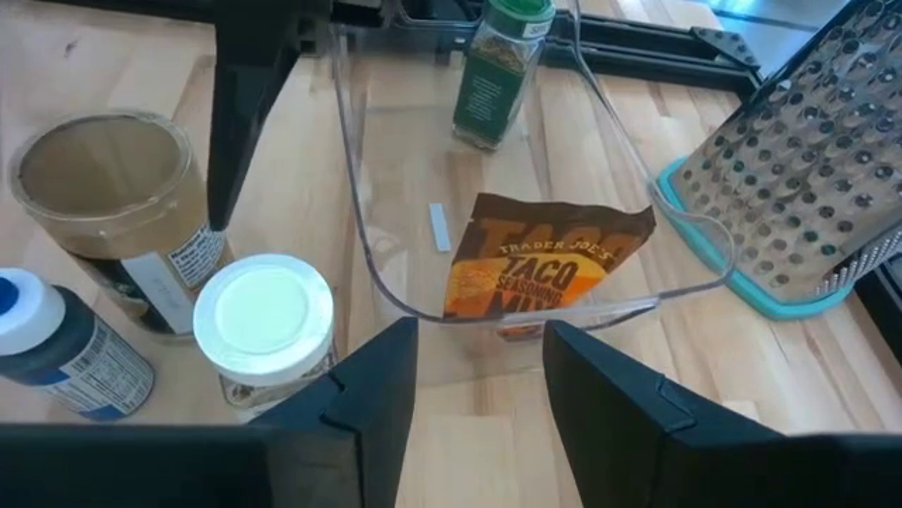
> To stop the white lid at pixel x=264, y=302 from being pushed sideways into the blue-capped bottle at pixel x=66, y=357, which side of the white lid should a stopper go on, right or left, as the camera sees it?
left
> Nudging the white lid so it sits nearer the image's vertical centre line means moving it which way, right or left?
right
